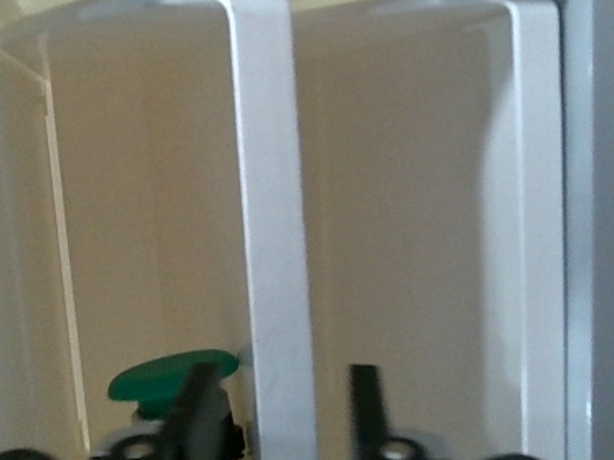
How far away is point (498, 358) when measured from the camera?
0.17m

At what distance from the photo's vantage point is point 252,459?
6.26 inches

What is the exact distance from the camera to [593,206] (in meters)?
0.15

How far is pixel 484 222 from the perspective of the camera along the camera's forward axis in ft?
0.54

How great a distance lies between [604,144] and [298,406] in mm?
92

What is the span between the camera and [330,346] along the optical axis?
248mm

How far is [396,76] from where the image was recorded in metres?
0.20

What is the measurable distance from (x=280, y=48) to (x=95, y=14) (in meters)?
0.04

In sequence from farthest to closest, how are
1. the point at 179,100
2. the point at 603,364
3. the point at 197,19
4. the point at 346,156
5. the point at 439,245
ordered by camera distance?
the point at 346,156 > the point at 179,100 > the point at 439,245 > the point at 603,364 > the point at 197,19

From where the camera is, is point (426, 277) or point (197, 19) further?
point (426, 277)

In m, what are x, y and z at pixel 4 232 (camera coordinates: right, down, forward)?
(-0.084, 0.001, 0.180)

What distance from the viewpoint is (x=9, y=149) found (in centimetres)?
19.2

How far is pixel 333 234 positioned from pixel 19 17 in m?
0.14

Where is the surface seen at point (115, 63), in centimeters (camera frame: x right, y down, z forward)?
(-7.4, -6.4, 24.3)

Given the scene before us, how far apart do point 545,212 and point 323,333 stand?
0.396ft

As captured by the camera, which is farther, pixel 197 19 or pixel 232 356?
pixel 232 356

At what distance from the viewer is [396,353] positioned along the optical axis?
218mm
